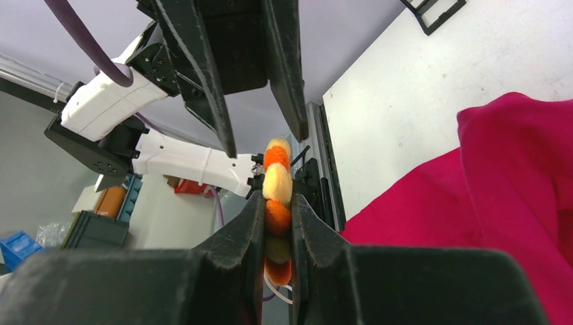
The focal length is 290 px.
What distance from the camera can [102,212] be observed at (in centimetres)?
228.7

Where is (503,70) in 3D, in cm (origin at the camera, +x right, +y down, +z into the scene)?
(27.4, -11.4, 36.2)

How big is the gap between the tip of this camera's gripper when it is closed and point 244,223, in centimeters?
5.2

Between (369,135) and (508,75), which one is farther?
(369,135)

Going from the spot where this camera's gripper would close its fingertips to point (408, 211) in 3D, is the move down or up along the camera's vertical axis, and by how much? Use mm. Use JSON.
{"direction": "down", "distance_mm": 49}

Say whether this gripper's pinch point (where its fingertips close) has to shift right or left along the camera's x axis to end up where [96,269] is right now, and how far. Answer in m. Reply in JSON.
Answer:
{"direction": "left", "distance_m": 0.018}

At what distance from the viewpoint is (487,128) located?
0.726ft

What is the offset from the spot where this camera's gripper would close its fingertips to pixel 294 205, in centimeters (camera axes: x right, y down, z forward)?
(0.7, -0.1, -3.1)

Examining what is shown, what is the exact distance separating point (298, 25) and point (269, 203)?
3.89 inches

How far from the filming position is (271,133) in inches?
33.76

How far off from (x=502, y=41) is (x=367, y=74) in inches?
10.08

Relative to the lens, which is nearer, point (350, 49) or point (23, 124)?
point (350, 49)

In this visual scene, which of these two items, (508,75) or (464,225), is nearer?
(464,225)

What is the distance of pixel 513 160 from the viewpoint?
222 mm

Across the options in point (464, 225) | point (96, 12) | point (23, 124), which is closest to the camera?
point (464, 225)

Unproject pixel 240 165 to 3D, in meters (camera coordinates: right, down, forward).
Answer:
(-0.078, 0.006, 0.516)

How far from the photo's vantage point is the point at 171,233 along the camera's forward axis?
2.479 metres

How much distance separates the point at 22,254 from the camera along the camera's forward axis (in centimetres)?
180.1

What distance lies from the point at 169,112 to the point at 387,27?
0.560 metres

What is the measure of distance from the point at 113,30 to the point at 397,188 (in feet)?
2.073

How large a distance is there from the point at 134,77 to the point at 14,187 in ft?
8.654

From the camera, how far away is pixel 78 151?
1.375ft

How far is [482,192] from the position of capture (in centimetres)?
22.2

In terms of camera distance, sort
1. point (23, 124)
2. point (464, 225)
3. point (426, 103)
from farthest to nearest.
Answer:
point (23, 124) > point (426, 103) > point (464, 225)

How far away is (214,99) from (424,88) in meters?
0.417

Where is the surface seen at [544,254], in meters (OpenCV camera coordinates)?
(0.178, 0.063, 0.197)

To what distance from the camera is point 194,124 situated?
2.625 feet
